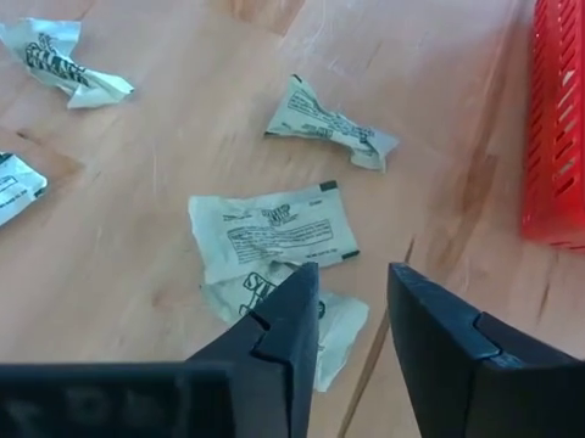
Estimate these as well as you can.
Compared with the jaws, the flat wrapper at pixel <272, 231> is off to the left.
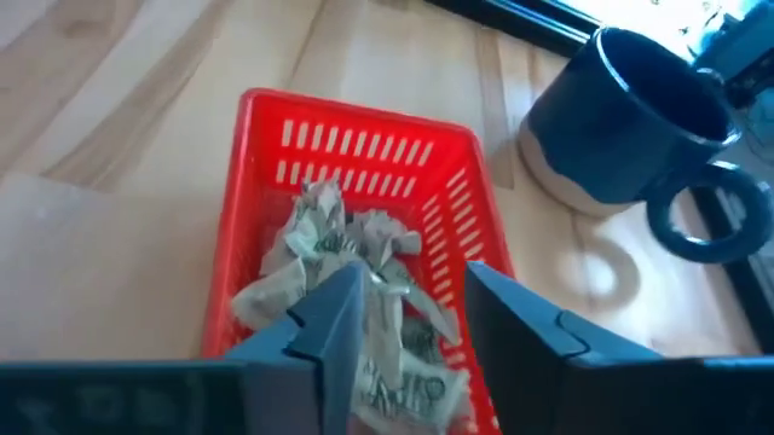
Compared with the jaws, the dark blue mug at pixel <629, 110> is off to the right.
